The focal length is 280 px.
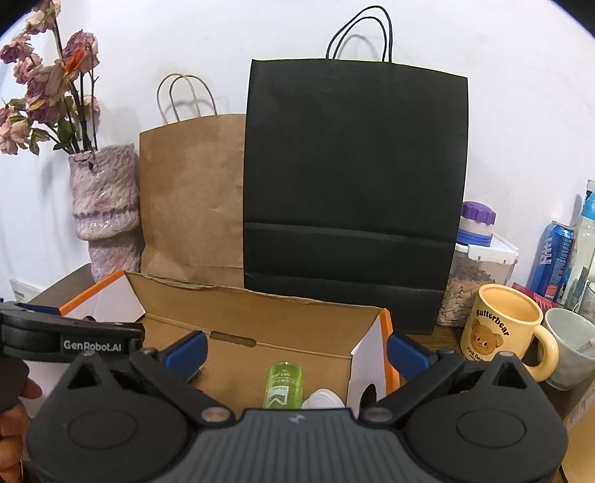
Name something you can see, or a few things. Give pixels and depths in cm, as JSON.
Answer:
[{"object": "white cap", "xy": [322, 398], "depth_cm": 20.7}, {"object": "yellow bear mug", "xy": [498, 330], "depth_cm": 24.1}, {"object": "green bottle", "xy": [283, 385], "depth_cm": 21.7}]

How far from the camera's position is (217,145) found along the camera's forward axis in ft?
1.117

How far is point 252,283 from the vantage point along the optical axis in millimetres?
348

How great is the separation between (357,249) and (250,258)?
13.0 cm

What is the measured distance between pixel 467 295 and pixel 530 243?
0.224m

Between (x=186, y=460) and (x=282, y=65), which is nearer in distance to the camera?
(x=186, y=460)

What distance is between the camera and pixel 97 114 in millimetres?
386

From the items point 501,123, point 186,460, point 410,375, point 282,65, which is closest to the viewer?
point 186,460

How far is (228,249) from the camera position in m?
0.378

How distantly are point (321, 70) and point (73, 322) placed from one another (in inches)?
12.64

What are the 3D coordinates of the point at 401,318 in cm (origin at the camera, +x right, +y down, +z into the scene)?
(13.1, 6.4, 33.3)

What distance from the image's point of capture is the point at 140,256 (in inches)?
17.82

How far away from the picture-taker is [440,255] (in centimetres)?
29.5

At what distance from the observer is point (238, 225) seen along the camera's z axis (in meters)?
0.369

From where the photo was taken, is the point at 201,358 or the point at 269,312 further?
the point at 269,312

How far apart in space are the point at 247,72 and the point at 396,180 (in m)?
0.286

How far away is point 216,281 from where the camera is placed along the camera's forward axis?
38.9 cm

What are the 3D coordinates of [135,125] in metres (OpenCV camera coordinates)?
(-0.303, -0.265, 0.396)
